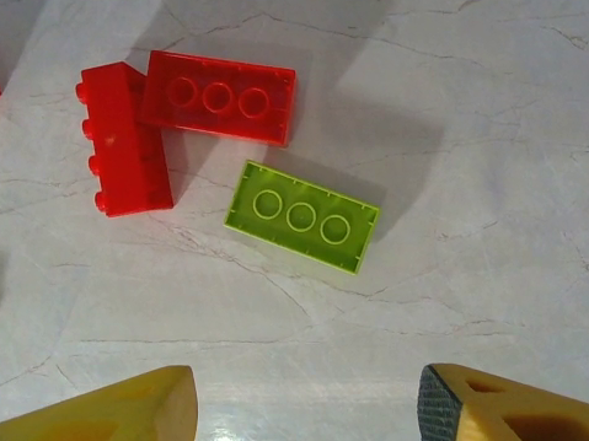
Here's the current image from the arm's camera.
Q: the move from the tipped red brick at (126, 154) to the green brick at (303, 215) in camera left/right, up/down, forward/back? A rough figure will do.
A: 74 millimeters to the right / 26 millimeters down / 16 millimeters forward
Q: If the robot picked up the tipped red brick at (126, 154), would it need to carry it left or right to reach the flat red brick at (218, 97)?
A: Right
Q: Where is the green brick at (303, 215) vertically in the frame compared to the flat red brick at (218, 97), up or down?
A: Down
